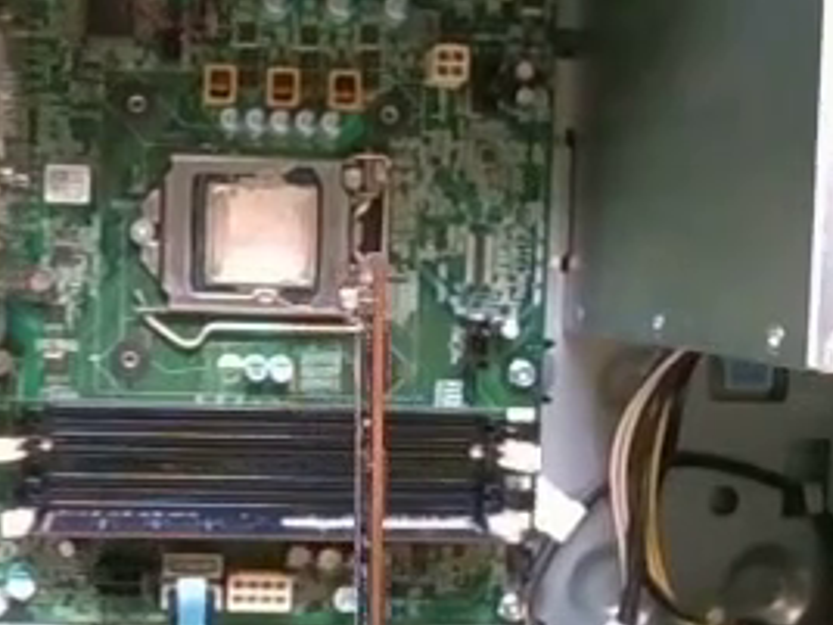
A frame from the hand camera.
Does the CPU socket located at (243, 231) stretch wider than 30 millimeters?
Yes.
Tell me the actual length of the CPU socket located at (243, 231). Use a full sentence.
The longest visible dimension of the CPU socket located at (243, 231) is 61 millimeters.
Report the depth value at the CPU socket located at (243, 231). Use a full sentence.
The z-distance from the camera to the CPU socket located at (243, 231) is 363 millimeters.
